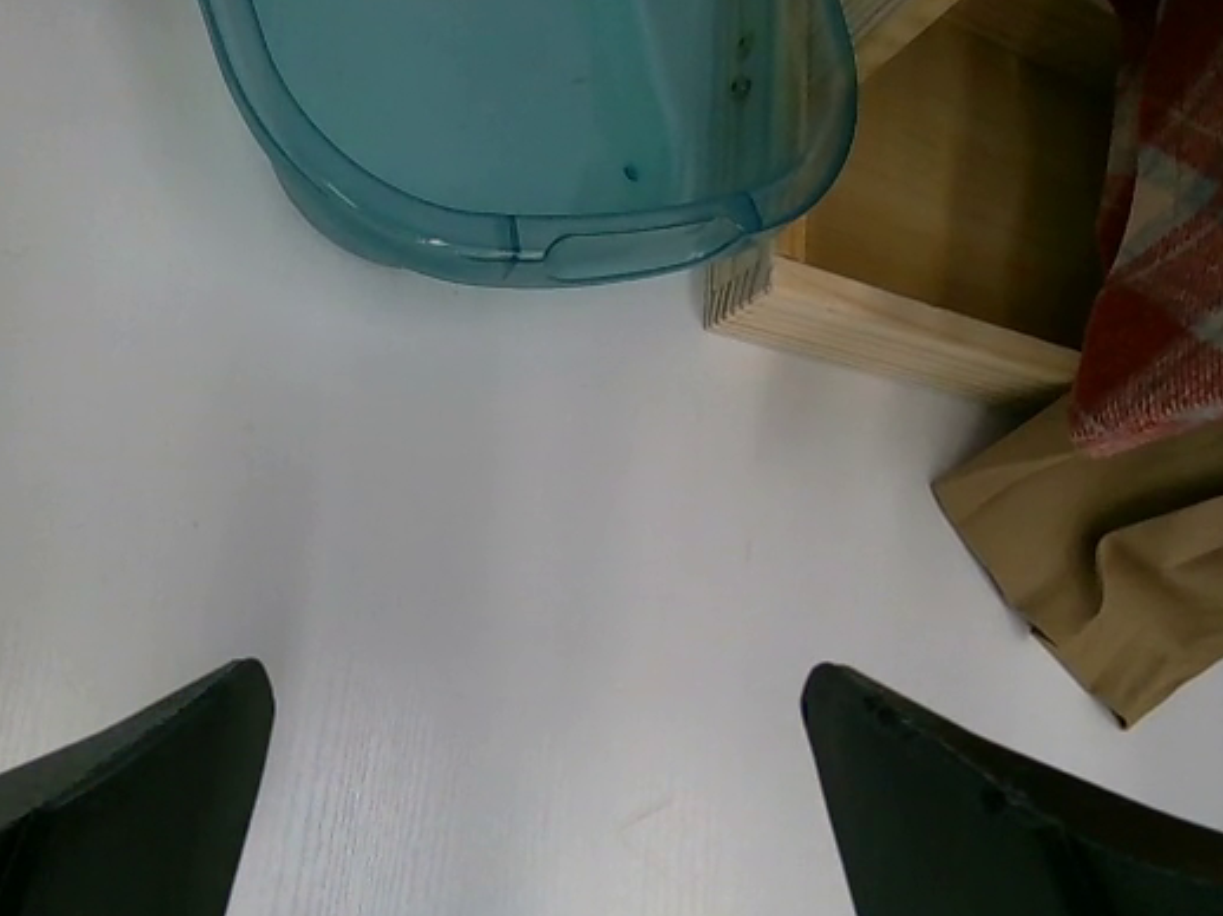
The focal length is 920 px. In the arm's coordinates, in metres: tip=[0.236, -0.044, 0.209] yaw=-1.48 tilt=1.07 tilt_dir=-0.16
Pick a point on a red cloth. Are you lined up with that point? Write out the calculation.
Red cloth: at (1195, 343)
Going straight down, the gripper lands at: (319, 682)
Offset right in the image ≈ 0.236 m
Offset up in the image ≈ 0.107 m
Image right, in the arm's axes = (cos(yaw), sin(yaw)) = (cos(-1.48), sin(-1.48)) = (0.091, -0.996)
Image up, in the arm's axes = (-sin(yaw), cos(yaw)) = (0.996, 0.091)
Move = offset right * image right + offset up * image up = 0.236 * (0.091, -0.996) + 0.107 * (0.996, 0.091) = (0.128, -0.225) m
Goal = tip + move = (0.236, -0.044) + (0.128, -0.225) = (0.364, -0.269) m
Length of the move = sqrt(0.128^2 + (-0.225)^2) = 0.259 m
Lined up (within 0.02 m)? 0.259 >= 0.02, so no
